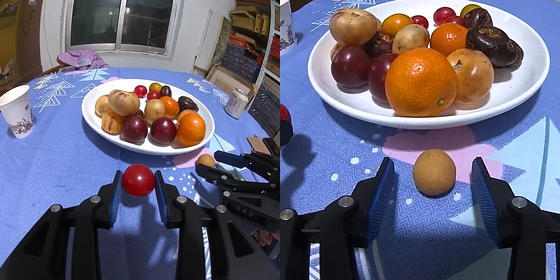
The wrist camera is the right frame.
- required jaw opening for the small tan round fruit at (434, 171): 2.6 centimeters.
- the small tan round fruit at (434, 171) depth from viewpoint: 11.7 centimeters.
